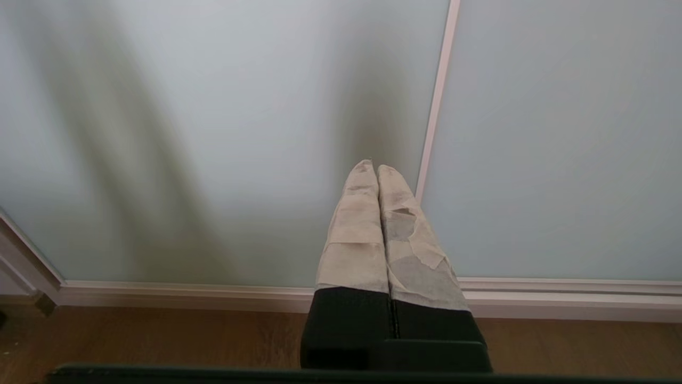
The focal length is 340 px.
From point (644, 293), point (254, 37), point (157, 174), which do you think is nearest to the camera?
point (254, 37)

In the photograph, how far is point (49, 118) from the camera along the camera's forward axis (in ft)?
1.789

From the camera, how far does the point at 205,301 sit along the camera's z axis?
851mm

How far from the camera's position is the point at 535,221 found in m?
0.657

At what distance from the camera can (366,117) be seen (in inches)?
20.85

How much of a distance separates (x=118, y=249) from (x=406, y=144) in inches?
25.99

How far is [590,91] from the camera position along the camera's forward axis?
491 mm

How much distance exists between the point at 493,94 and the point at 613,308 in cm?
68.5

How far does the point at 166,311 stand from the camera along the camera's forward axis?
87.3cm

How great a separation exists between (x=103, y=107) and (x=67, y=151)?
0.128 metres

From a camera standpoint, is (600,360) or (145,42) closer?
(145,42)

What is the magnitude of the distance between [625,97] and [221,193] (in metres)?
0.669

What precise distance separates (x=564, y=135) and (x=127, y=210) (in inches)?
31.27

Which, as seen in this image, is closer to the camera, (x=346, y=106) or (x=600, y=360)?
(x=346, y=106)

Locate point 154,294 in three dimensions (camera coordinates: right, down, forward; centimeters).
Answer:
(-45.4, 24.5, 82.2)

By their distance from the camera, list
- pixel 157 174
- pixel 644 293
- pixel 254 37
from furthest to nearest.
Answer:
pixel 644 293
pixel 157 174
pixel 254 37

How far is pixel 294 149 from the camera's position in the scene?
1.874 ft

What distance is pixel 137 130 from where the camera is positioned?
55.6 centimetres

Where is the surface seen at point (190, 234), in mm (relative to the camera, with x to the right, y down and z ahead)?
(-316, 85, 709)

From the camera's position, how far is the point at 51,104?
0.530 metres

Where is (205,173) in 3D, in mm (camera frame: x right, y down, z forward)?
(-245, -35, 609)

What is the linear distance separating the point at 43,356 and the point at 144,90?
0.710m

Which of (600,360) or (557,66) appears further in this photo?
(600,360)
